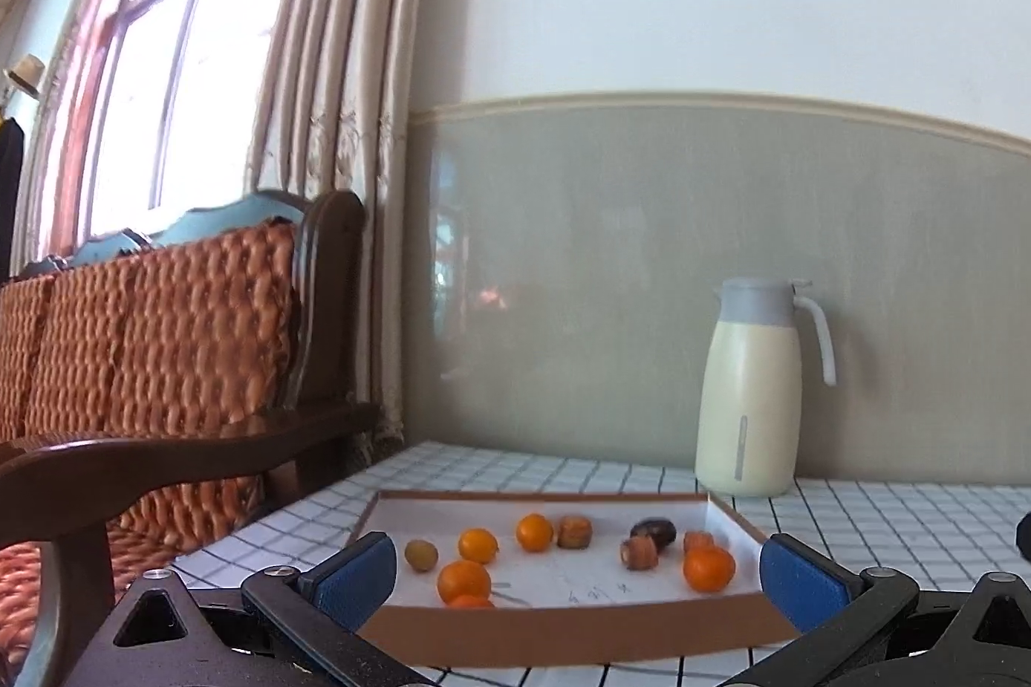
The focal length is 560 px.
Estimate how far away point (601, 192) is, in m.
0.815
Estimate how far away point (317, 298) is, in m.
0.755
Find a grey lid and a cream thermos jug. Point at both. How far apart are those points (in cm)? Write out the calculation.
Grey lid: pixel (747, 298), depth ~ 66.2 cm
Cream thermos jug: pixel (751, 402), depth ~ 66.4 cm
Offset across the image ~ 12.9 cm
Depth offset = 66.4 - 66.2 = 0.2 cm
Straight-line distance = sqrt(offset across the image**2 + depth offset**2) = sqrt(12.9**2 + 0.2**2) = 12.9 cm
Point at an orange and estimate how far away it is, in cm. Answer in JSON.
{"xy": [458, 579], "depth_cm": 38.5}
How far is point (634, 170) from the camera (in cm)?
79.8
